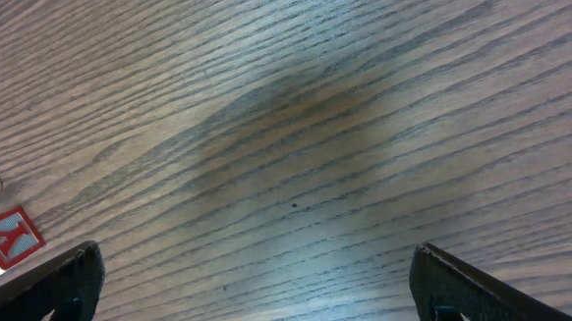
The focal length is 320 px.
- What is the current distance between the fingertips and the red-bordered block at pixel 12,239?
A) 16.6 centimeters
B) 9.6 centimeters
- A
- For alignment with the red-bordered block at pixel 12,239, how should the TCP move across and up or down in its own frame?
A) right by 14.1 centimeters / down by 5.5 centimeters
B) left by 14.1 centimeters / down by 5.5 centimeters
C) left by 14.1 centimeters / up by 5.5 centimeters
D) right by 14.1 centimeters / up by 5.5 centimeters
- B
